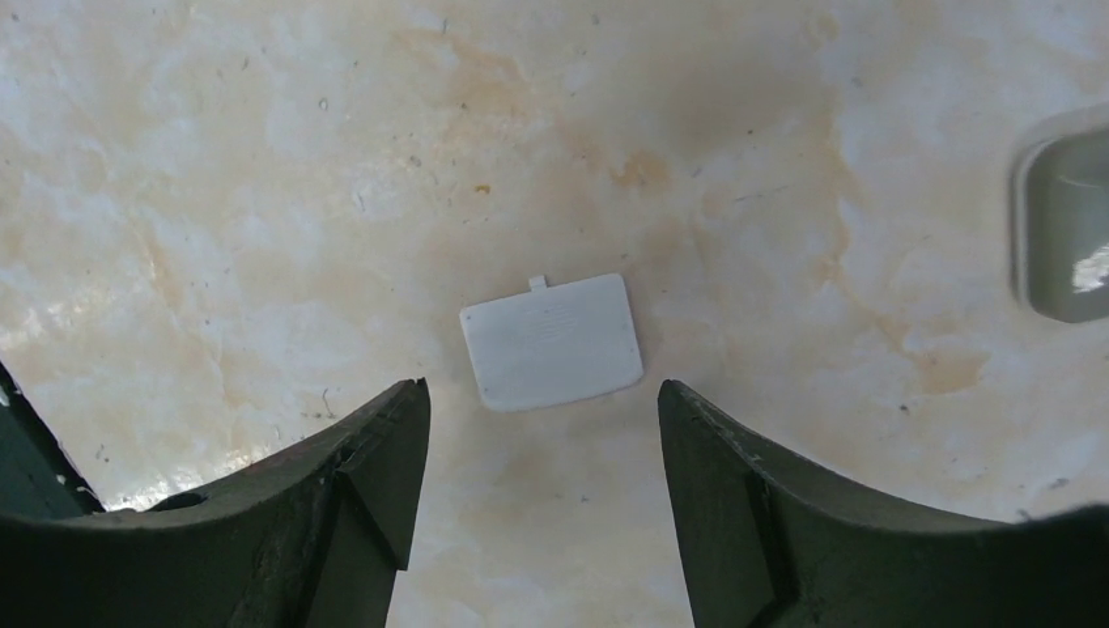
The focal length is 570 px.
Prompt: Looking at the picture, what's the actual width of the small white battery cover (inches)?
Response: around 2.0 inches

